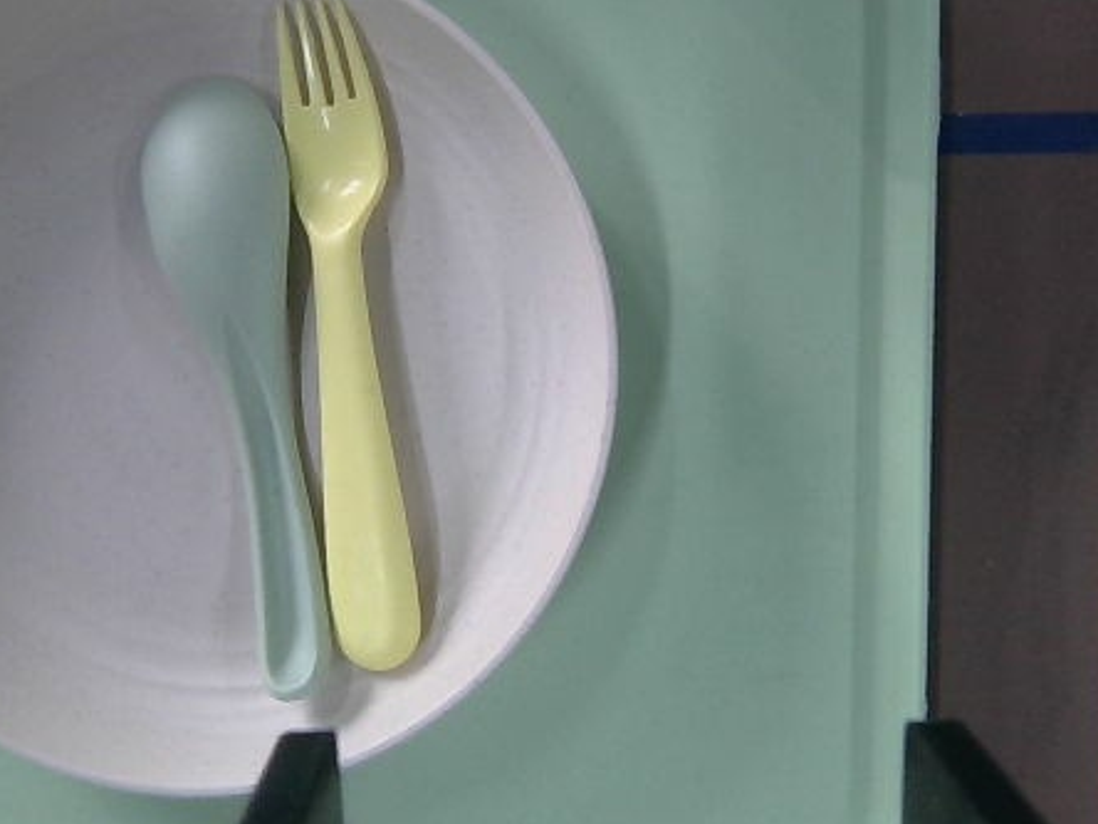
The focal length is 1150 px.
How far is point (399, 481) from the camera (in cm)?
28.6
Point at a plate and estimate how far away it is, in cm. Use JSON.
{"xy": [13, 476], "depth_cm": 28.8}
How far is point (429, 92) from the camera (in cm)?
27.9
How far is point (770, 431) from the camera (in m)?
0.284
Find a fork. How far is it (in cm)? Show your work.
Position in the image: (332, 117)
Endpoints: (322, 1), (384, 668)
Span in pixels = sqrt((384 - 322)^2 + (668 - 1)^2) = 670 px
Real span: about 16.0 cm
Distance = focal length * real span / span in pixels = 1150 * 16.0 / 670 = 27.5 cm
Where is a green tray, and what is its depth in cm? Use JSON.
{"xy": [710, 8], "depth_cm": 28.3}
